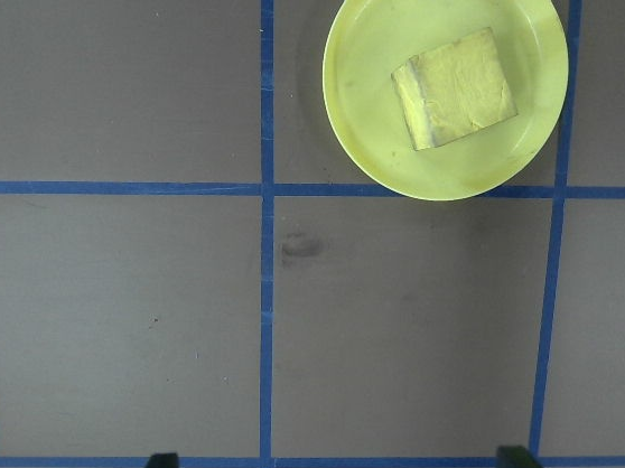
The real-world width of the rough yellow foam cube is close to 2.9 inches.
